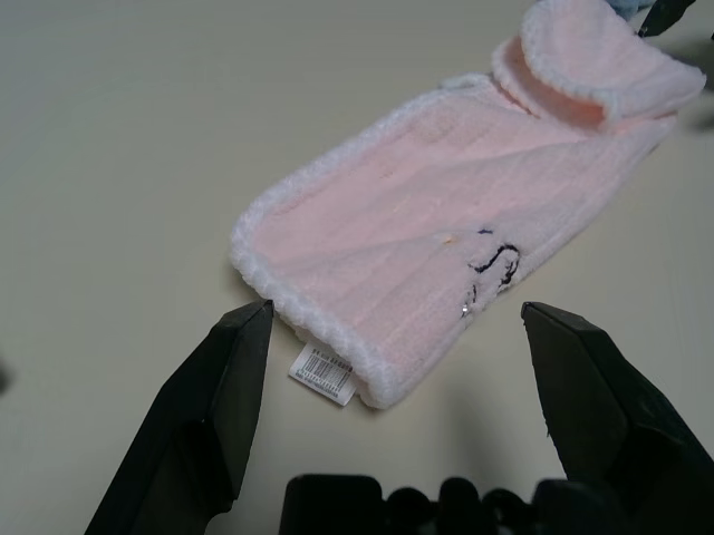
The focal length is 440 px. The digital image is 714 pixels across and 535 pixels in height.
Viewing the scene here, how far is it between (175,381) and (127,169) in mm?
189

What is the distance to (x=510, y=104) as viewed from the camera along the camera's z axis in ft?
0.876

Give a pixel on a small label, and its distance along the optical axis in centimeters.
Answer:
[326, 373], 15.7 centimeters

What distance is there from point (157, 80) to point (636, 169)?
31.2cm

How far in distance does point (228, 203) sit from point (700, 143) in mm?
310

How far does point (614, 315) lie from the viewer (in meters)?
0.188

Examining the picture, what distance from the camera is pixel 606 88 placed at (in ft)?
0.827

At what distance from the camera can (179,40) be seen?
1.103ft

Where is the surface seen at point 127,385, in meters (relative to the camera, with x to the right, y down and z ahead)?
(-0.080, 0.039, 0.152)

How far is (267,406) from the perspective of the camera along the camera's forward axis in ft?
0.495

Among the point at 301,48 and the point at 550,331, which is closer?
the point at 550,331

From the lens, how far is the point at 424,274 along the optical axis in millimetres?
170

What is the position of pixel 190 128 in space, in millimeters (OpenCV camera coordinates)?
(-98, -84, 256)

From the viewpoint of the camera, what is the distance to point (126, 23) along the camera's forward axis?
349 millimetres

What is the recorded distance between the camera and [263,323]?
113 mm

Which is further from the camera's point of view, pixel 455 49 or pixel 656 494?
pixel 455 49

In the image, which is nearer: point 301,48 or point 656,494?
point 656,494
